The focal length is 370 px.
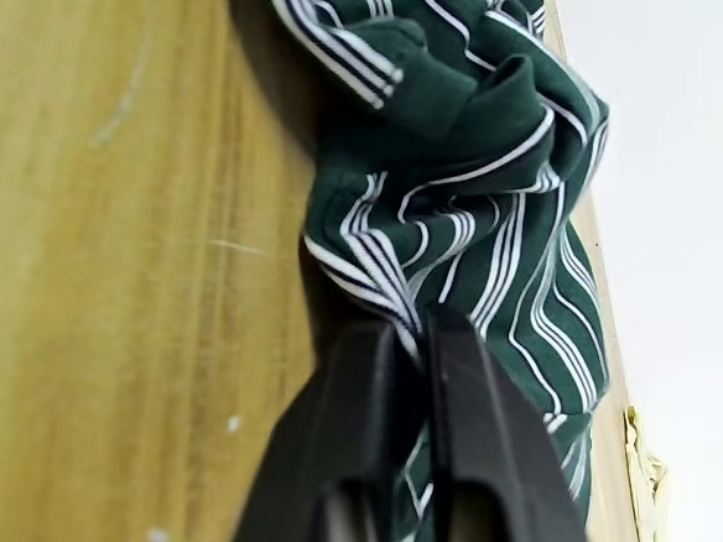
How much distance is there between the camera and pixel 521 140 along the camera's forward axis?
0.105 metres

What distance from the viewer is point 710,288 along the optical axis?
0.539 m

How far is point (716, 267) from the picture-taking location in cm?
53.8

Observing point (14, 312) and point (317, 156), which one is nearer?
point (14, 312)

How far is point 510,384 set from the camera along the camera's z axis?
6.6 cm

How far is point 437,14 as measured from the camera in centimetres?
11.8

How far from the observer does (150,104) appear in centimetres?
8.5

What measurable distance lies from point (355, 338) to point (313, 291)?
3.1 cm

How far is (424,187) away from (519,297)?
0.056 meters

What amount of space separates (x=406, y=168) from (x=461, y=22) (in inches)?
2.09

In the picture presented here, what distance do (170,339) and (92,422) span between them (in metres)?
0.019

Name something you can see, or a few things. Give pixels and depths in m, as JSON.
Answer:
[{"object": "striped hem", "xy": [406, 327], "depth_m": 0.087}]

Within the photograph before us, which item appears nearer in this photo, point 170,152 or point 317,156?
point 170,152

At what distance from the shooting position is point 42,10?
75 mm

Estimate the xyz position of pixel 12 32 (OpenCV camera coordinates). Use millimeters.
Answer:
(-63, -43, 70)

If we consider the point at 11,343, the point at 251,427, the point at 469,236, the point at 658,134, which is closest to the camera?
the point at 11,343

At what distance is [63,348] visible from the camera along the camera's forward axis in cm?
6.7

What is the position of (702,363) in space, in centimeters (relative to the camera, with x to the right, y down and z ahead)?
(50.5, 13.7, 53.2)
